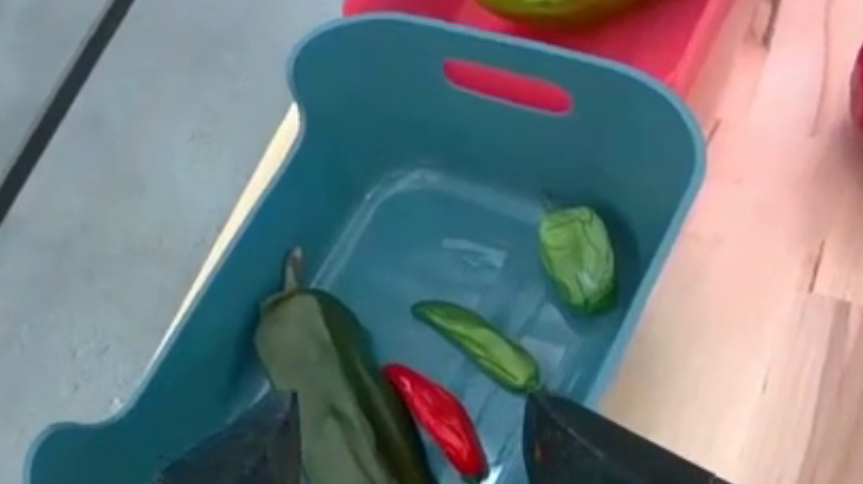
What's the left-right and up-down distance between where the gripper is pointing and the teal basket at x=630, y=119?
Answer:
Right 0.074m / up 0.038m
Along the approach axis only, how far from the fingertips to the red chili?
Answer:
0.120m
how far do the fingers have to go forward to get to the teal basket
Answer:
0.118m
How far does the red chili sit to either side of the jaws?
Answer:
Right 0.021m
